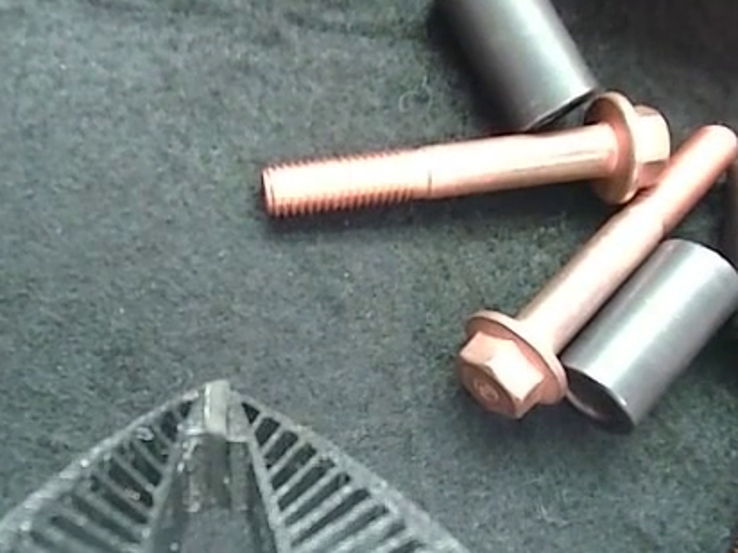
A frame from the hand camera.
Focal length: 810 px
**Say the depth of the point at column 525, row 505.
[A] 153 mm
[B] 1457 mm
[C] 687 mm
[D] 324 mm**
A

**Answer this for the image: the point at column 341, row 194 closer to the camera than the point at column 185, row 476?
[A] Yes
[B] No**
B

**How far away from the viewer does the point at column 344, row 119 sit?
[A] 158 mm
[B] 111 mm**
A

**The point at column 557, row 153 — depth?
[A] 71 mm
[B] 339 mm
[C] 156 mm
[D] 739 mm**
C

**Relative to the camera, is the point at column 305, row 535 farther off than the point at column 713, row 335?
[A] No
[B] Yes**
A

**distance from the point at column 305, row 535 to the point at column 341, row 194?
[A] 69 mm
[B] 264 mm
[C] 135 mm**
A

